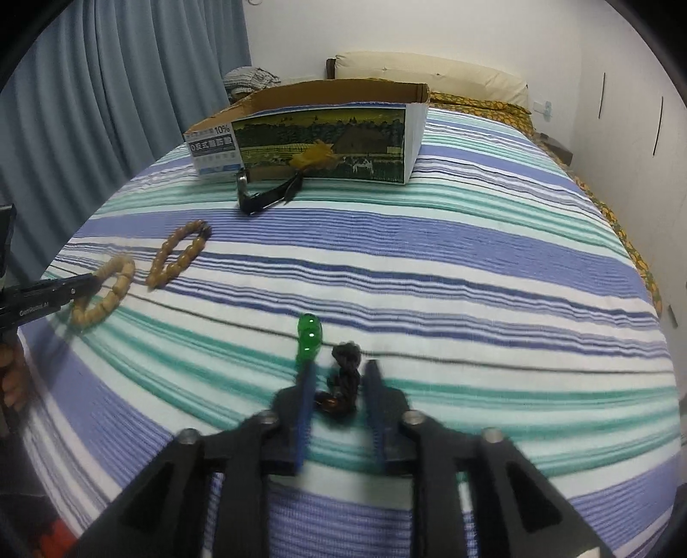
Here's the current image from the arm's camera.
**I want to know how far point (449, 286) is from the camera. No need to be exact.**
16 cm

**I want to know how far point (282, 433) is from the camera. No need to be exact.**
7 cm

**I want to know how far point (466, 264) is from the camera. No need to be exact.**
17 cm

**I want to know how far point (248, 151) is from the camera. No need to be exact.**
25 cm

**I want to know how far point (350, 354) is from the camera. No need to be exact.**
13 cm

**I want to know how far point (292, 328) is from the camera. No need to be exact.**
15 cm

